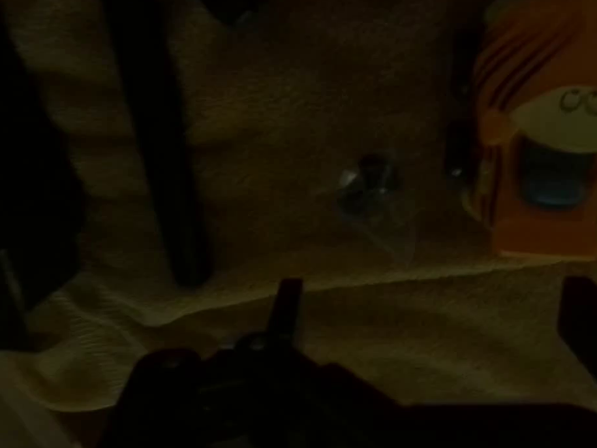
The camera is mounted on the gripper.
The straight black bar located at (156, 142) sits 25.9 cm from the camera.
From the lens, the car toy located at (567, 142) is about 17.2 cm away.
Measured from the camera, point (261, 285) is 29.0 cm away.
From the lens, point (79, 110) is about 28.3 cm away.
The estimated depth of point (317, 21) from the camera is 22.0 cm.
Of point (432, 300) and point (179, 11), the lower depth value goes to point (179, 11).
